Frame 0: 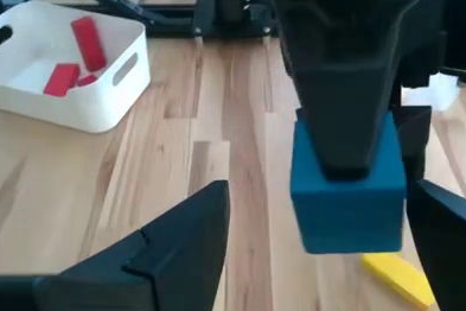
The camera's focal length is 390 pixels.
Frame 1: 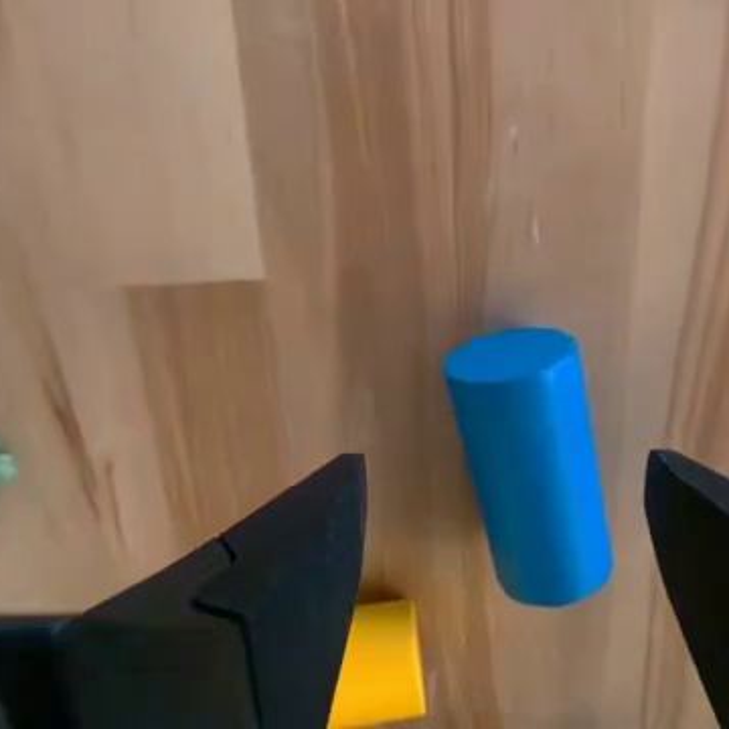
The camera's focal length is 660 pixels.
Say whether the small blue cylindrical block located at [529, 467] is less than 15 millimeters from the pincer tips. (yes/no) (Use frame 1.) no
